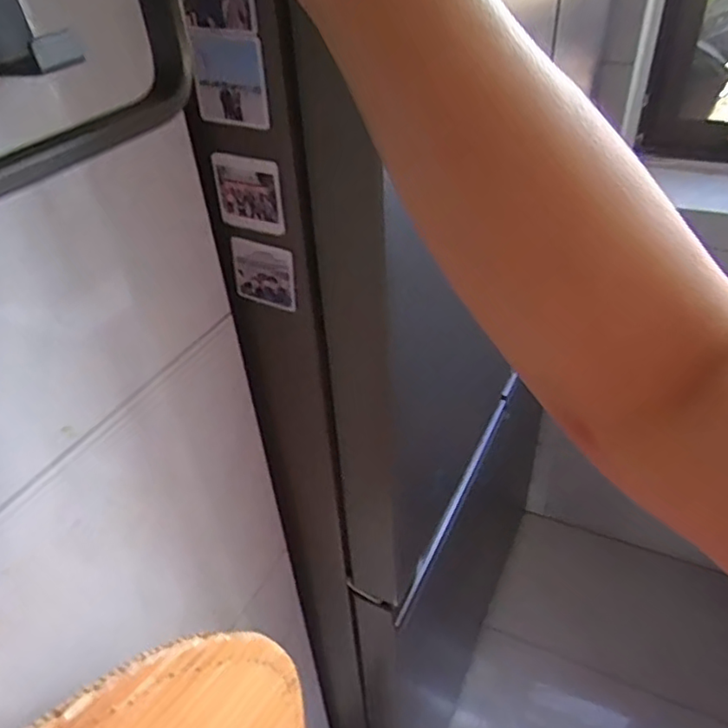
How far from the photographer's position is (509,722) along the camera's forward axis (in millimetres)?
2342

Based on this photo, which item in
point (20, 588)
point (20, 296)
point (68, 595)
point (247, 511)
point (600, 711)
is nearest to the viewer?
point (20, 296)

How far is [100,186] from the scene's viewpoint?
12.97 inches

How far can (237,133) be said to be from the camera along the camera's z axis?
372 mm

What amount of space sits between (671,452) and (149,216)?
0.312 meters

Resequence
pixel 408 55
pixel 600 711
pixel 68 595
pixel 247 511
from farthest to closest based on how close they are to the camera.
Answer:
1. pixel 600 711
2. pixel 247 511
3. pixel 68 595
4. pixel 408 55

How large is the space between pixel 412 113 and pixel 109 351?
9.90 inches

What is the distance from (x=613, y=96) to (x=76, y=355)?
1047mm

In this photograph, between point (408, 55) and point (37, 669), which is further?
point (37, 669)

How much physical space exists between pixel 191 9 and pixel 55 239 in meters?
0.152

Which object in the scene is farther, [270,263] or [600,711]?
[600,711]

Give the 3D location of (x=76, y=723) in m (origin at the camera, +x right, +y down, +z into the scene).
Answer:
(-0.147, 0.184, 0.307)

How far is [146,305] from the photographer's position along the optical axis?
0.386 m

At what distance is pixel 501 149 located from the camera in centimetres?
19.6

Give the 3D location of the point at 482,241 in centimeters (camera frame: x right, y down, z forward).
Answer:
(4.3, -4.4, 21.6)

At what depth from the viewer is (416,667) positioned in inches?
95.18

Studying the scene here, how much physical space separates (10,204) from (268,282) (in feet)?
0.587

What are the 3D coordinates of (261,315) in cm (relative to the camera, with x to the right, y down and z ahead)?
(-7.9, -3.7, 46.0)

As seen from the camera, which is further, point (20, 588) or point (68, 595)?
point (68, 595)

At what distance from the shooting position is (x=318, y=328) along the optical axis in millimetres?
443

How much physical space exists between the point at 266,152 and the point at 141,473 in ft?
0.748

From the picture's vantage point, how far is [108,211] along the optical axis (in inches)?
13.36

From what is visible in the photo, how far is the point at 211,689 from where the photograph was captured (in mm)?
419
